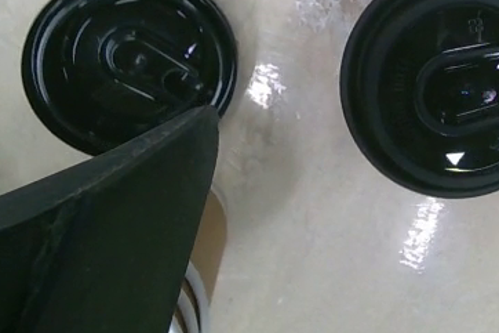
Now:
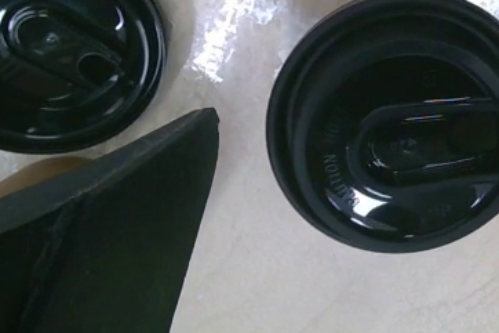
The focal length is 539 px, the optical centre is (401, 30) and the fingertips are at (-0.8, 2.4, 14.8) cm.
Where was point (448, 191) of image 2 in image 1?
out of view
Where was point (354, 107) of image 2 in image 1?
[414, 57]
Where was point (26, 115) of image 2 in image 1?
[123, 130]
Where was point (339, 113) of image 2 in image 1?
[402, 64]
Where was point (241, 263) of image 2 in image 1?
[317, 263]
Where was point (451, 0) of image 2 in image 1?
out of view
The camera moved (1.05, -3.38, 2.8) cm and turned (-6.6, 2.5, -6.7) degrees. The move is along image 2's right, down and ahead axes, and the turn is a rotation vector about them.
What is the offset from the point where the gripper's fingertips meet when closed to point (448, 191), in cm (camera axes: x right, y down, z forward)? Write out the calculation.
Match in image 1: out of view, so can't triangulate
Estimated depth ≈ 15.8 cm
Right of the camera = (x - centre x) * depth / focal length = (448 - 401) * 15.8 / 539 = 1.4 cm
Down from the camera = (y - centre y) * depth / focal length = (191 - 30) * 15.8 / 539 = 4.7 cm
Offset = (right, down, depth) - fingertips = (1.4, 4.7, 15.8) - (-0.8, 2.4, 14.8) = (2.2, 2.3, 1.0) cm
Would closing now pinch that exact spot? no
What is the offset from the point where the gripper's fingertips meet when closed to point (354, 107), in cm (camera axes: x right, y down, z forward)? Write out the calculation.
Match in image 1: (414, 57)
Lens distortion: small
Corrected for the turn = (414, 57) rotated by (6.6, -2.5, 6.7) degrees = (391, -5)
Parallax in y = -5 - 107 = -112 px
Pixels from centre = -5 - 30 = -35 px
Depth = (focal length * move down - pixels from centre * move ahead) / parallax = (539 * (-3.38) - (-35) * 2.8) / (-112) = (-1821.82 - (-98)) / (-112) = -1723.82 / (-112) = 15.4 cm
Right of the camera = (x - centre x) * depth / focal length = (354 - 401) * 15.4 / 539 = -1.3 cm
Down from the camera = (y - centre y) * depth / focal length = (107 - 30) * 15.4 / 539 = 2.2 cm
Offset = (right, down, depth) - fingertips = (-1.3, 2.2, 15.4) - (-0.8, 2.4, 14.8) = (-0.5, -0.2, 0.6) cm
Would closing now pinch that exact spot? maybe
